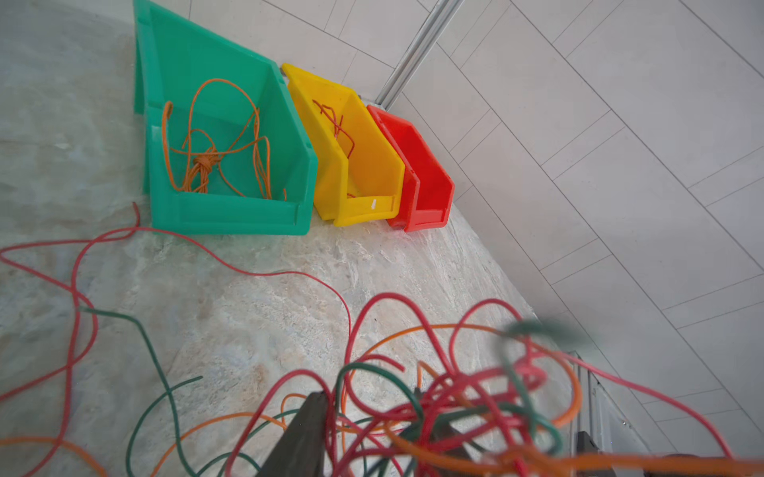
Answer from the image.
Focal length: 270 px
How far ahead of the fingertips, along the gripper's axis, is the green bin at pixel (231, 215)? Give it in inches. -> about 5.3 in
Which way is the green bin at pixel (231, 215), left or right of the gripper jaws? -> left
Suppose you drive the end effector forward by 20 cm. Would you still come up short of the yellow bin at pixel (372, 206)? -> yes
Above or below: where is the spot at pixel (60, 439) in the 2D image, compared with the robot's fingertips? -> below
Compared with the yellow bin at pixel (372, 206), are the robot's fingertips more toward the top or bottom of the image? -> bottom
